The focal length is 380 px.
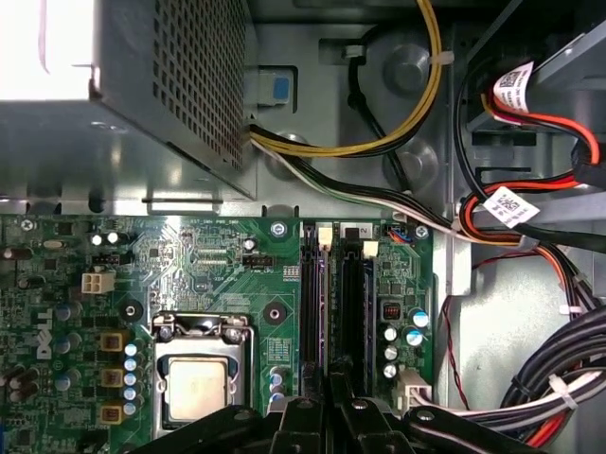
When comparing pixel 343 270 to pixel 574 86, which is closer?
pixel 574 86

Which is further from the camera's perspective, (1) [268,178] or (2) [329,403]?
(1) [268,178]

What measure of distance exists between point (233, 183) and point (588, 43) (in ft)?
0.405

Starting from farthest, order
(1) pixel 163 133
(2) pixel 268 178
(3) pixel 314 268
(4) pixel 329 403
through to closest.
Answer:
(2) pixel 268 178
(3) pixel 314 268
(4) pixel 329 403
(1) pixel 163 133

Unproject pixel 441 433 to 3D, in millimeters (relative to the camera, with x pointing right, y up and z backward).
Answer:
(34, -49, -91)

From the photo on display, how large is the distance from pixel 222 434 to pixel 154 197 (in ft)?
0.443

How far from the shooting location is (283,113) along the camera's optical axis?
0.674 feet

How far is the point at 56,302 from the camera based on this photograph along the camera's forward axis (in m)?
0.195

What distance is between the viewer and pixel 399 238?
19.1 cm

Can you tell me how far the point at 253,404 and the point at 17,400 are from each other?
0.121m

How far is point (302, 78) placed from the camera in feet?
0.673

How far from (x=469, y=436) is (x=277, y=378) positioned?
0.117 m

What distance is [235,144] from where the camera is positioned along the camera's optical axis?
0.150 metres

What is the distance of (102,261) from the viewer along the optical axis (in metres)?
0.194

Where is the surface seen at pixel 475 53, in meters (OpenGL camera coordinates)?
(0.087, 0.089, -0.186)

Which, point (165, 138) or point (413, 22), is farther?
point (413, 22)

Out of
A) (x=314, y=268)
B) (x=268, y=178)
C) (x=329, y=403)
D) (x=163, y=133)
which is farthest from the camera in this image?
(x=268, y=178)

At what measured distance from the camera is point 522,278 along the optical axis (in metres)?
0.205

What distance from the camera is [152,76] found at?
71 millimetres

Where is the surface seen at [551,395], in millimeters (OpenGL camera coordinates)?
(91, -60, -135)

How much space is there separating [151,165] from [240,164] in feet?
0.198

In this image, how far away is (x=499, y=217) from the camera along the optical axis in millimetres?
133

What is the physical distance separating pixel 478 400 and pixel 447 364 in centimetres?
3.1
